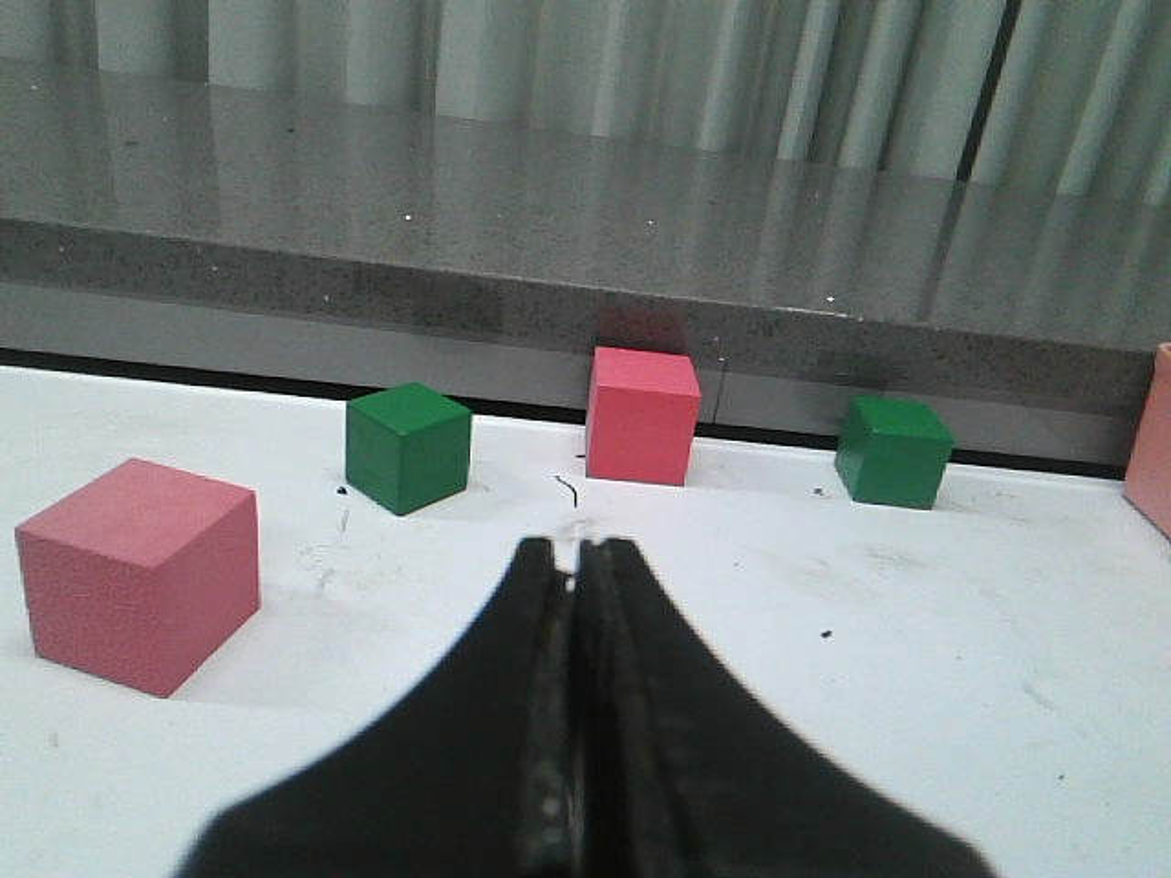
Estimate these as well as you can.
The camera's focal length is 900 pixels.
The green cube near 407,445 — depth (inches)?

That's 17.7 inches.

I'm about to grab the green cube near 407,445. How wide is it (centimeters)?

About 6.4 centimeters, judging by the image.

